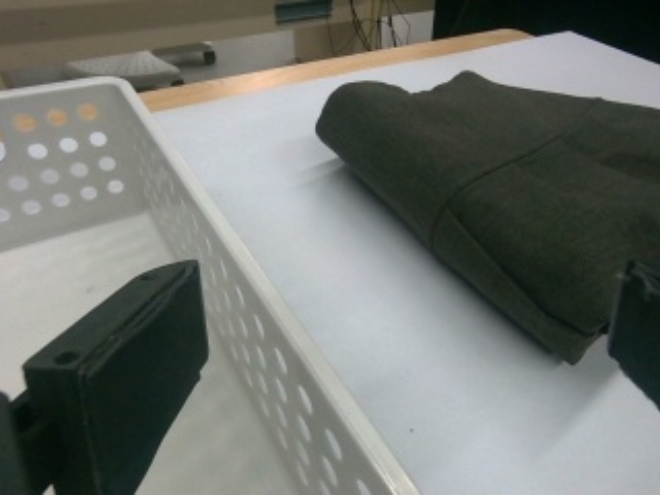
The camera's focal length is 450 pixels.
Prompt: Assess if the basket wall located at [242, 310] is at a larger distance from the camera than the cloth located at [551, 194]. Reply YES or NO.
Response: NO

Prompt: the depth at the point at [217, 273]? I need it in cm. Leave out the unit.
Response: 17.7

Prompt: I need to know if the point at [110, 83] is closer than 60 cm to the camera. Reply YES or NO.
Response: YES

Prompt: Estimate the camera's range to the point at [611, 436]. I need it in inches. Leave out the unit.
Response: 7.3

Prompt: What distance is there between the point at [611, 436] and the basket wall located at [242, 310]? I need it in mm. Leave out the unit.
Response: 168

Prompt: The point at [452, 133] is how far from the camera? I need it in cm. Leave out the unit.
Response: 27.6

